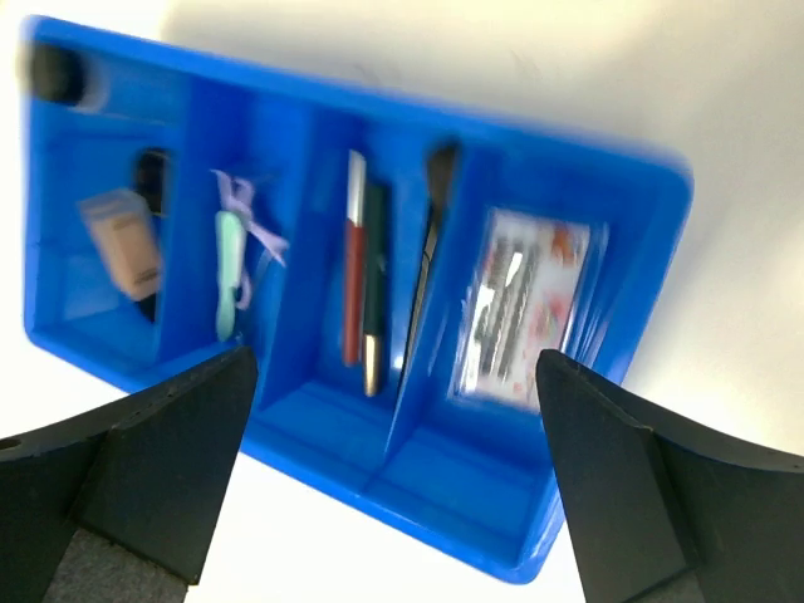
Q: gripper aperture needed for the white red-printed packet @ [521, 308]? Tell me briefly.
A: Something like 5.8 cm.
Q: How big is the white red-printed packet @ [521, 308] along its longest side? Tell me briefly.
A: Estimated 11.2 cm.
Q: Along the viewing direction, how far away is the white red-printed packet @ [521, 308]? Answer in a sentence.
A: That's 28.8 cm.
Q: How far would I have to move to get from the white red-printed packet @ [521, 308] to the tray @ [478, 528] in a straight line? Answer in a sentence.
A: That's roughly 12.1 cm.
